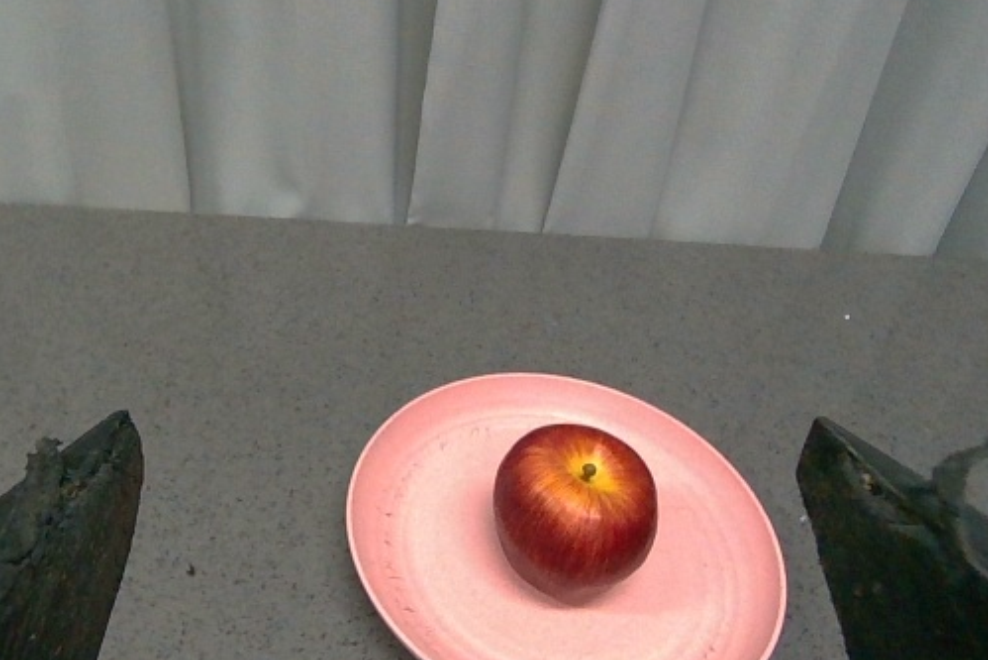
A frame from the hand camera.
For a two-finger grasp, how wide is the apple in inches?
3.1
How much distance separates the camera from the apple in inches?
14.4
